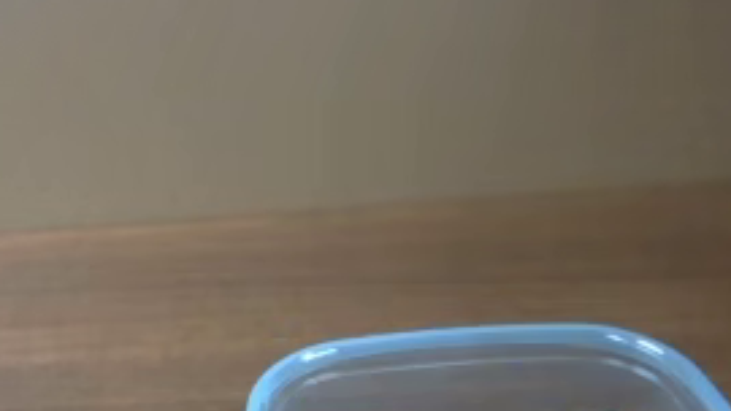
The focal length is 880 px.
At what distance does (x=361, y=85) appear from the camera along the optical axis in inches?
23.62

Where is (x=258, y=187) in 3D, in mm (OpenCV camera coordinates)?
(-78, -12, 622)

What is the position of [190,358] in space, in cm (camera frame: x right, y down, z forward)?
(-9.5, 8.3, 46.6)

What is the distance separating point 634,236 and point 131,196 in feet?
1.112

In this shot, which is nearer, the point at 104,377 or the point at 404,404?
the point at 404,404

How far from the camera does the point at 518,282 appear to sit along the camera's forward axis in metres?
0.533

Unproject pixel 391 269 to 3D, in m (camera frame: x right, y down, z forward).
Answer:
(0.014, 0.040, 0.551)

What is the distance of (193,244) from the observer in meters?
0.592

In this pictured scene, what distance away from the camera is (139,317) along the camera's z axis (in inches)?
19.80

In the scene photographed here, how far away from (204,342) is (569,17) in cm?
31.8

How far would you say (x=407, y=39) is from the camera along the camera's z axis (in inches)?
23.24

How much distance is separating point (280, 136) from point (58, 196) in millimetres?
165

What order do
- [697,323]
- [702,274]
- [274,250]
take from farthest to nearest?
[274,250] > [702,274] > [697,323]

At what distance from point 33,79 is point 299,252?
0.702ft

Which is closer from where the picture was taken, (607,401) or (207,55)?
(607,401)

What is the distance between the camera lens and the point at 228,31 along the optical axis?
0.574m

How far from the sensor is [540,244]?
0.576 m

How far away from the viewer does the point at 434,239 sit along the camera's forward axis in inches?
23.02

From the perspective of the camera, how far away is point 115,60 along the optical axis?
57.4cm

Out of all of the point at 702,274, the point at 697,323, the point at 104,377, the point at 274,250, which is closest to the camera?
the point at 104,377

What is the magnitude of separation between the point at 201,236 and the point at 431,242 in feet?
0.514

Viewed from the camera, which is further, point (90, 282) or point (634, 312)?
point (90, 282)

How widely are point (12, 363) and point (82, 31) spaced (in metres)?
0.227
